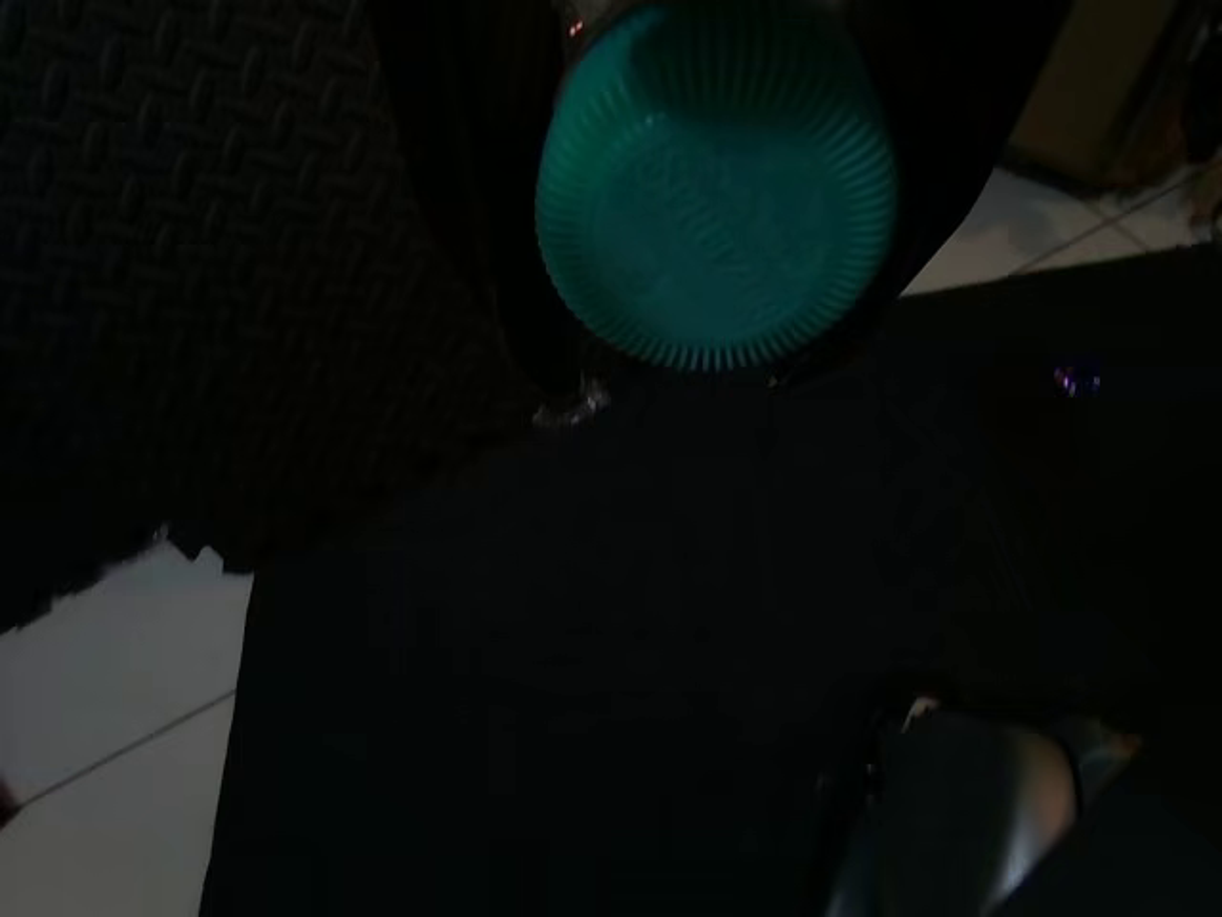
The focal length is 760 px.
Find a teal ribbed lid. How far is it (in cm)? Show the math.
Pixel: (715, 209)
Endpoints: (539, 185), (894, 185)
Size in pixels = 894 - 539 = 355 px
Real size ≈ 3.2 cm
Distance from the camera = focal length × real size / size in pixels = 760 × 3.2 / 355 = 6.9 cm
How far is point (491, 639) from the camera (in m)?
0.623
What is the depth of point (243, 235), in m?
0.536
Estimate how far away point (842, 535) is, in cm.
62.3
